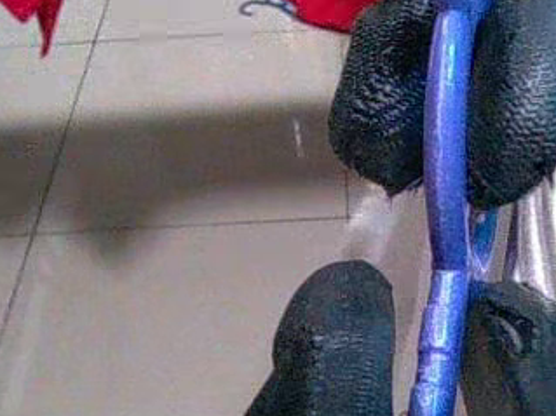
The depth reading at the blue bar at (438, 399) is 7.9 cm.
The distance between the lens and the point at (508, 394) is 7.0 cm.
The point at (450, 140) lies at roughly 8.2 cm from the camera.
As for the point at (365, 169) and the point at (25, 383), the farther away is the point at (25, 383).
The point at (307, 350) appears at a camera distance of 7.5 cm.
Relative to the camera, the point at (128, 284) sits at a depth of 114.6 cm.
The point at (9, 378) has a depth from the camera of 107.0 cm.
